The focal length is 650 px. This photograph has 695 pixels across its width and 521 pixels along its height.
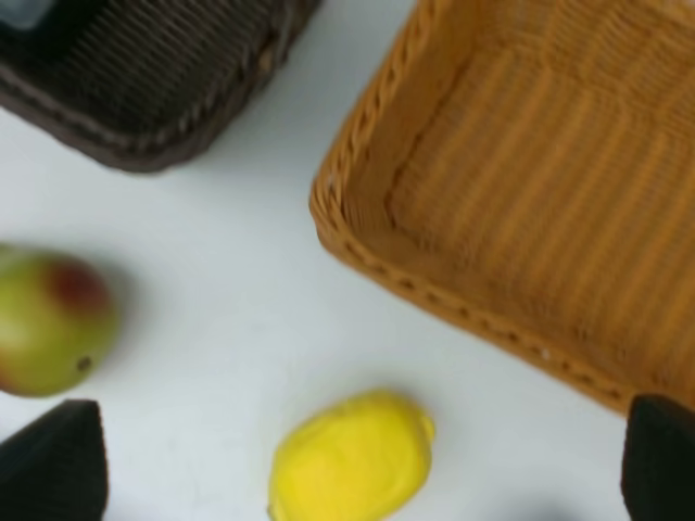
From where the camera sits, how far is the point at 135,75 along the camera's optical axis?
0.362m

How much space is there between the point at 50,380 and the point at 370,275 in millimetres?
150

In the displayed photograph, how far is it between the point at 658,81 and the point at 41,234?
337 millimetres

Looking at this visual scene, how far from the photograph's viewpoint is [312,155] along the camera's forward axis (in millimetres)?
366

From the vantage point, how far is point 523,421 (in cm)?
35.4

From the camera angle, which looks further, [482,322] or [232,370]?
[232,370]

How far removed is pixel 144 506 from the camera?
13.34 inches

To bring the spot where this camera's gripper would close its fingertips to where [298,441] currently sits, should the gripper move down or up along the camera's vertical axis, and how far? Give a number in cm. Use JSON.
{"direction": "down", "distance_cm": 5.0}

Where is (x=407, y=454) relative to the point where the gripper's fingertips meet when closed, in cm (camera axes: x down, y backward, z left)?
(5.4, -17.5, -2.3)

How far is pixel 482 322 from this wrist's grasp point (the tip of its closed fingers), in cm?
17.9

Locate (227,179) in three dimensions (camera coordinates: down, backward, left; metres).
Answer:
(-0.048, -0.362, 0.066)

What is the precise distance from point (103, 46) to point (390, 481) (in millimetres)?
274

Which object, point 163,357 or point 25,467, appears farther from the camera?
point 163,357

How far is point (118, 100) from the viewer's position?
35.9cm

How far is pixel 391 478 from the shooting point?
29.2 centimetres

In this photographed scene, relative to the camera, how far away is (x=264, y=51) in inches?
11.07

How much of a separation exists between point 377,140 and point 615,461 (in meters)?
0.214

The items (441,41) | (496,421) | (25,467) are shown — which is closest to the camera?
(25,467)

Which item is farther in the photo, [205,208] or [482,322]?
[205,208]

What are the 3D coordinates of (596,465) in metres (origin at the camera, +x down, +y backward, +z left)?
(0.106, -0.353, -0.134)

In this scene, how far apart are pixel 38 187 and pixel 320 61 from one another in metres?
0.169

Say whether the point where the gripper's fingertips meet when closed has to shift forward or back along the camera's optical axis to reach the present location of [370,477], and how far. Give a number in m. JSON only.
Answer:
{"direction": "forward", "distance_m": 0.171}

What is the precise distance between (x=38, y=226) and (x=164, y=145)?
0.404 feet

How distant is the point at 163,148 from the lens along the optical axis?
0.900ft

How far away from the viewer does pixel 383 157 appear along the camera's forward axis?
0.329 meters

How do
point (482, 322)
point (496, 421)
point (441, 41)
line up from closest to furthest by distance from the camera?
point (482, 322)
point (441, 41)
point (496, 421)

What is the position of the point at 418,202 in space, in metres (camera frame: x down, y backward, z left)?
(-0.035, -0.354, -0.039)
